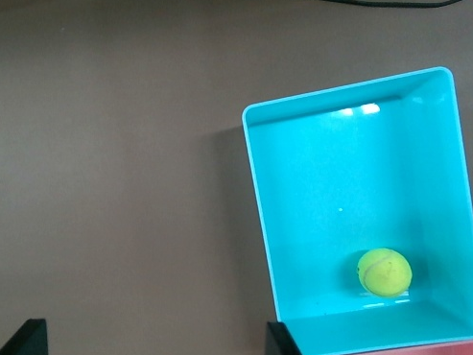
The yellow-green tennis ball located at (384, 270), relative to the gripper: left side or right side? Right
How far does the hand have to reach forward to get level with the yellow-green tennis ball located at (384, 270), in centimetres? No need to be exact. 31 centimetres
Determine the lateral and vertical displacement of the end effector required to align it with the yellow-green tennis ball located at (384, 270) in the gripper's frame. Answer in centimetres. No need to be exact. Right: 27 centimetres, down: 8 centimetres
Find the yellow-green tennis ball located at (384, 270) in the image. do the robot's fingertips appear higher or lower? Lower
